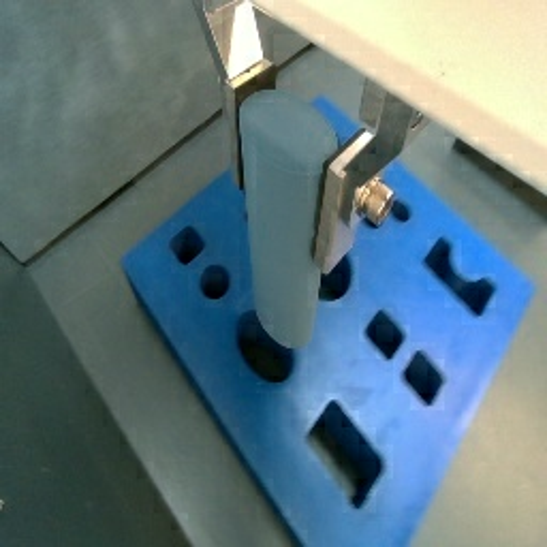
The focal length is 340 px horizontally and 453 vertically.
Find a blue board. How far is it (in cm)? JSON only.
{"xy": [351, 434], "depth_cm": 22.1}
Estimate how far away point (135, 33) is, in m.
0.325
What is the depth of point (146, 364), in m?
0.266
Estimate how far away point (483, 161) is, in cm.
37.8
